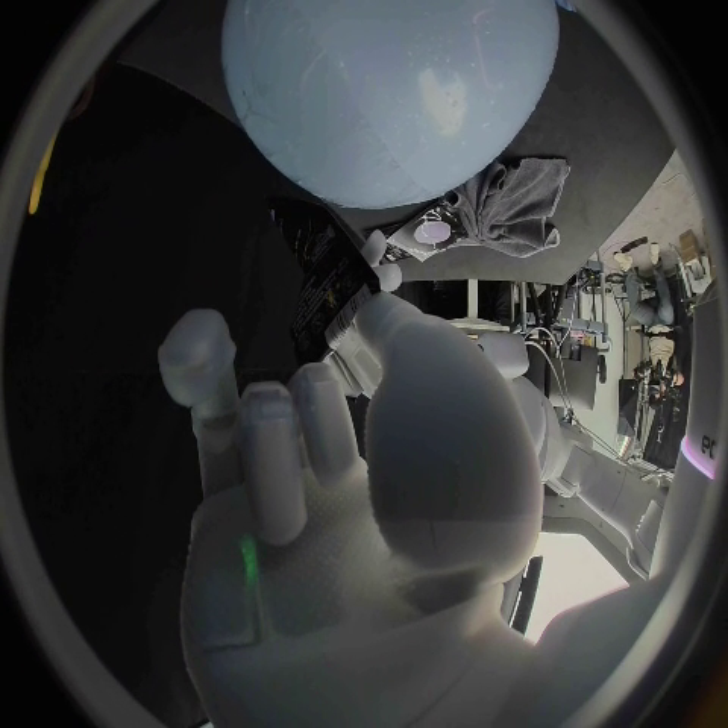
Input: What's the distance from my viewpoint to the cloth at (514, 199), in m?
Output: 0.243 metres
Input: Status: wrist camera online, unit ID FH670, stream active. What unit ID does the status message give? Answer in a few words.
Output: Unit ID FH670
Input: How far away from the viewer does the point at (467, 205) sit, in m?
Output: 0.287 metres
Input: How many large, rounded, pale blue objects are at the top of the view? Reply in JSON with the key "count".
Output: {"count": 1}
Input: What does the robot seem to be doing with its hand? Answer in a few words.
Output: Handling a black printed package
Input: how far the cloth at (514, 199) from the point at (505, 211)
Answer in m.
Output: 0.036 metres
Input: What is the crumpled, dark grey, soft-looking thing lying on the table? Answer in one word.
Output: Cloth
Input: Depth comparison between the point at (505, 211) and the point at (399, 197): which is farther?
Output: the point at (505, 211)
